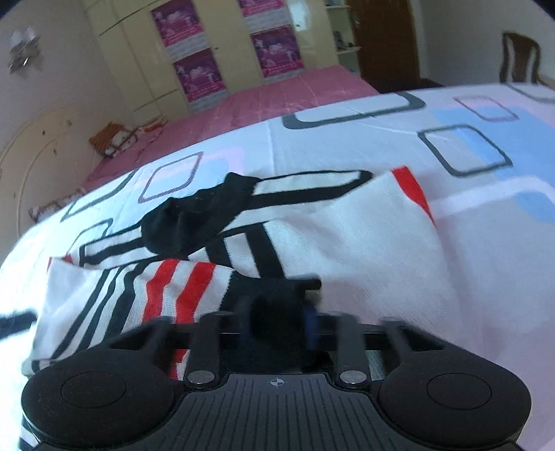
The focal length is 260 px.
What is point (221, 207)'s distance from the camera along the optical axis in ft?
0.882

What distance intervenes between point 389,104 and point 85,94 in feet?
7.109

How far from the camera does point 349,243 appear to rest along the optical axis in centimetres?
19.0

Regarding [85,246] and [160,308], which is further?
[85,246]

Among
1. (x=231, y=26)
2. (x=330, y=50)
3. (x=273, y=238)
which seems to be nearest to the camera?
(x=273, y=238)

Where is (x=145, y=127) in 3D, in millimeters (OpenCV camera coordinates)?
(-1202, -1017, 1958)

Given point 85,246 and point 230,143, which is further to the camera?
point 230,143

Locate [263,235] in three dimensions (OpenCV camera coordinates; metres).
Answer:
(-0.013, -0.004, 0.218)

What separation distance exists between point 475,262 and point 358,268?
0.313 ft

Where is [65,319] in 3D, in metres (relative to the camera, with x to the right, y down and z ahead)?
(-0.247, 0.092, 0.212)

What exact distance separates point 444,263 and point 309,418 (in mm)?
157

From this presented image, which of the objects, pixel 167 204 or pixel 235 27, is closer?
pixel 167 204

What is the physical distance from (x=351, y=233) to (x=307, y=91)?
52.09 inches

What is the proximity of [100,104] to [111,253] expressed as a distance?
2.127 meters

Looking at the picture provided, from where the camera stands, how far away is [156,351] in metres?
0.066

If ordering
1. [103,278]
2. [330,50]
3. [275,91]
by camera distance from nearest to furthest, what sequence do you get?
1. [103,278]
2. [275,91]
3. [330,50]

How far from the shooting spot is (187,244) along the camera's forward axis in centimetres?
24.8

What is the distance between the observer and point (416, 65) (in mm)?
2244

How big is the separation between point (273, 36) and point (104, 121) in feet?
5.285

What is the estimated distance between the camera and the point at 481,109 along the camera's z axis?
0.975ft

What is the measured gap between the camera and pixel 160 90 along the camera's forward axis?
1.956m

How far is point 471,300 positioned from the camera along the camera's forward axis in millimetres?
137

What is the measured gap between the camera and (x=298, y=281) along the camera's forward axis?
14.7cm
